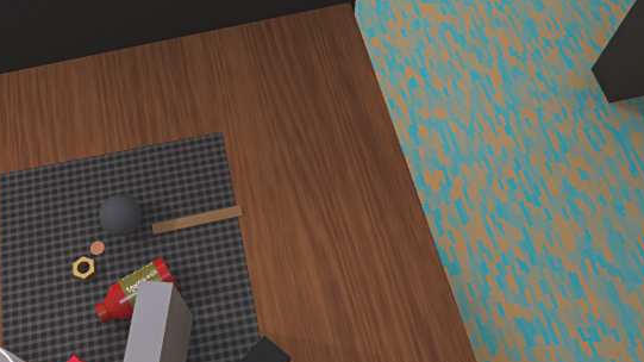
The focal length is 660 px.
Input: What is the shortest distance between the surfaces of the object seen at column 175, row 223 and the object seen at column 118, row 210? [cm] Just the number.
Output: 1.9
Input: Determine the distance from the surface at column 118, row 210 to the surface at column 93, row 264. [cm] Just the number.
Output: 9.8
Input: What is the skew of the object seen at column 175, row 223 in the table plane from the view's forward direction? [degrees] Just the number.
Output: 74
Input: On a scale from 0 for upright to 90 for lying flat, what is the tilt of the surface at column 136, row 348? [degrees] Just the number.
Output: 90
